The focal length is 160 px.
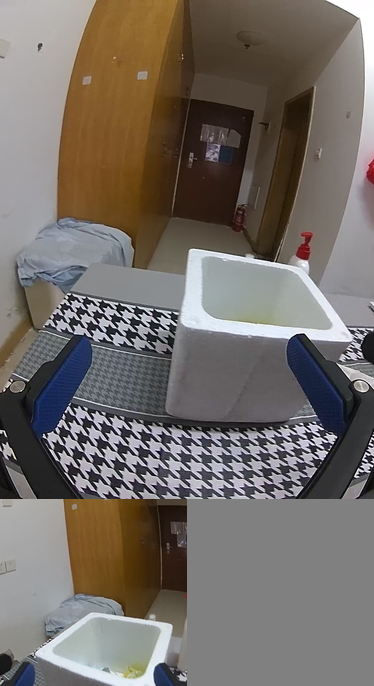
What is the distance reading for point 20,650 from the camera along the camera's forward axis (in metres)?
1.18

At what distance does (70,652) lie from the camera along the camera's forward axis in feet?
0.90

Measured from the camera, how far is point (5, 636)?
3.486 feet

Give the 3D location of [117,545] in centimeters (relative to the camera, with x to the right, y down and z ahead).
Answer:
(21.5, -42.1, 139.4)

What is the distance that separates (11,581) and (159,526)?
133.67 inches

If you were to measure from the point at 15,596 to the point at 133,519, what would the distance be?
4.586ft

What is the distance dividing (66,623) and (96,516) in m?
1.00

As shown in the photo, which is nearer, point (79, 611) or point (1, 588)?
point (1, 588)

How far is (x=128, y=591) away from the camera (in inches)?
61.43

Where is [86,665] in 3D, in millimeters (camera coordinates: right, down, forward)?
(-15, 157, 324)

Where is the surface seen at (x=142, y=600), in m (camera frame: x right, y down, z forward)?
(0.667, 0.099, 2.133)

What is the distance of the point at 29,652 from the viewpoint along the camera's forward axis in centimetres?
126.5

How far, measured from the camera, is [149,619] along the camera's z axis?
2249 millimetres

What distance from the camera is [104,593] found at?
1.60 meters

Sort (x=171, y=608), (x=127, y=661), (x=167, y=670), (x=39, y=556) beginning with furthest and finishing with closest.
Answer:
(x=171, y=608)
(x=39, y=556)
(x=127, y=661)
(x=167, y=670)

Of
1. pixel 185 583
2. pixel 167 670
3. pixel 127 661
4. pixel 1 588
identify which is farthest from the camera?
pixel 185 583

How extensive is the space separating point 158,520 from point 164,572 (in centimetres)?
125.7

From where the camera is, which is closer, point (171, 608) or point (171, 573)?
point (171, 608)

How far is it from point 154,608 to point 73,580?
1578mm

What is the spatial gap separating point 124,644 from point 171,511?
3.81 m

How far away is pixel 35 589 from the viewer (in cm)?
131.8

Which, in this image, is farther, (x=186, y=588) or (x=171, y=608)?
(x=186, y=588)

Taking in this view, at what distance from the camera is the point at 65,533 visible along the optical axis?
160.5cm
